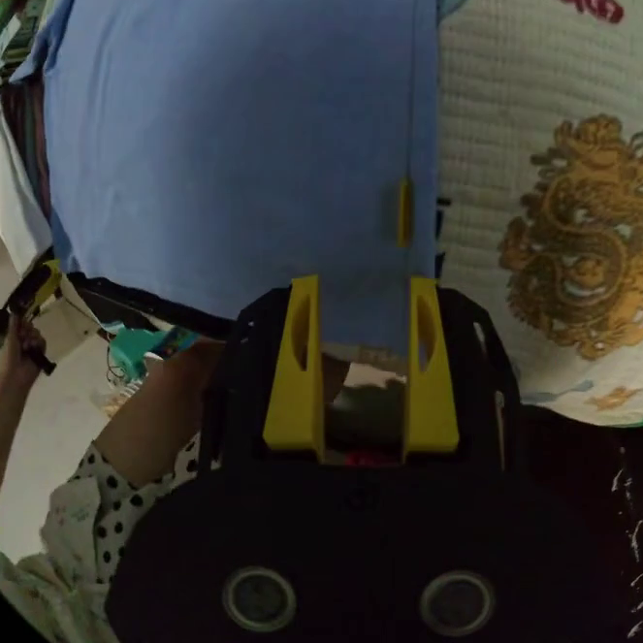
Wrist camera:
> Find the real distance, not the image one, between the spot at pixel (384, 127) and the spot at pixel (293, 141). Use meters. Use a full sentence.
The spot at pixel (384, 127) and the spot at pixel (293, 141) are 0.061 m apart.
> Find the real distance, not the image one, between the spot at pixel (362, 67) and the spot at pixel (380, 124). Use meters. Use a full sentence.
The spot at pixel (362, 67) and the spot at pixel (380, 124) are 0.038 m apart.
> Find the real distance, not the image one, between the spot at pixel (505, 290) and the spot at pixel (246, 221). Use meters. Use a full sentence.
The spot at pixel (505, 290) and the spot at pixel (246, 221) are 0.204 m apart.
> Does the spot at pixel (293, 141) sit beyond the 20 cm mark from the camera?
No
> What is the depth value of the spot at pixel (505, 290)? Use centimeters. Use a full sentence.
Looking through the camera, the spot at pixel (505, 290) is about 16.5 cm away.
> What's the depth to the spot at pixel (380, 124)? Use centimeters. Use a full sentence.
The camera is separated from the spot at pixel (380, 124) by 12.6 cm.
